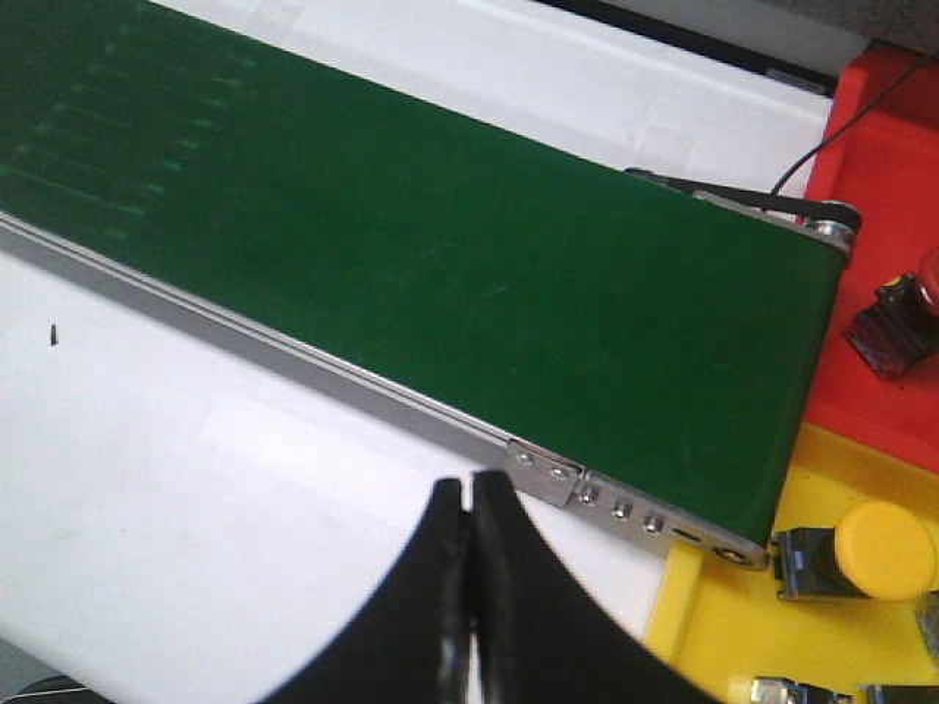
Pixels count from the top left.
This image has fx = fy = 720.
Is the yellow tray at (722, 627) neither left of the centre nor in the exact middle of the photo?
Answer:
yes
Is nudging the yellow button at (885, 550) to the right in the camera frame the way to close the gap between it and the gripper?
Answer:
no
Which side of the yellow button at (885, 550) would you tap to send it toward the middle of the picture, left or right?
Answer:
right
